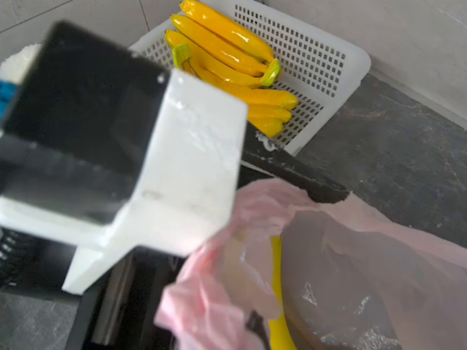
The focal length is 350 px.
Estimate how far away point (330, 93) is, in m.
0.611
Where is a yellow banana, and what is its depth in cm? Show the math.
Location: (209, 17)
Edge pixels: (182, 1), (274, 57)
Apparent size = √((274 - 182)² + (57 - 1)²) = 108 px
Physical size ≈ 18.1 cm
Depth = focal length × physical size / apparent size = 350 × 18.1 / 108 = 58.7 cm
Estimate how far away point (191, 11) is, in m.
0.608
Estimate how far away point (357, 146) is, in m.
0.567
